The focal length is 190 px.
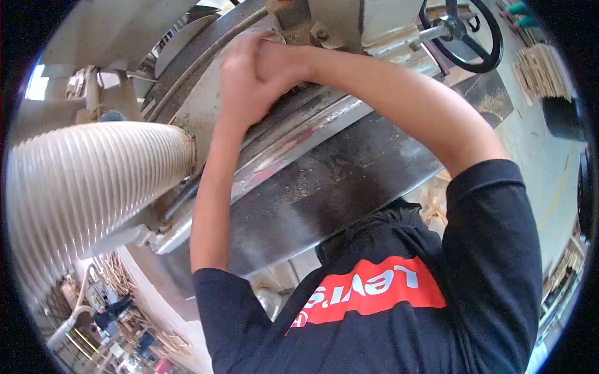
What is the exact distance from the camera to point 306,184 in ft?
1.67

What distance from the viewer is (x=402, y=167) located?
17.85 inches

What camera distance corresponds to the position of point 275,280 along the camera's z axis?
1641 mm

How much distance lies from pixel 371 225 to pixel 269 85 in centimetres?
37.1

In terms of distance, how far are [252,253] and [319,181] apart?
1.027ft

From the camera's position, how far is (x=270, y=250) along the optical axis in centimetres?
57.6

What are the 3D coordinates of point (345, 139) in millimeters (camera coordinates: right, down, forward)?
(117, -145, 464)

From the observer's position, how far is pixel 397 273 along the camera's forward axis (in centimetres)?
19.3

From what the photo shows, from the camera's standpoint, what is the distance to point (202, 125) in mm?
317

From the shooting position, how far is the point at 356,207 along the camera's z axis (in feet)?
1.66

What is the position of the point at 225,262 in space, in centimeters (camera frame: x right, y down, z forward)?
(-12.1, 10.9, 28.4)

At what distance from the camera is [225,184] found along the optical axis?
26.9cm

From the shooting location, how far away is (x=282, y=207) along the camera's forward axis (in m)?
0.54

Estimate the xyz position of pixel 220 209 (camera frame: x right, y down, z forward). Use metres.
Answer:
(-0.117, 0.020, 0.270)
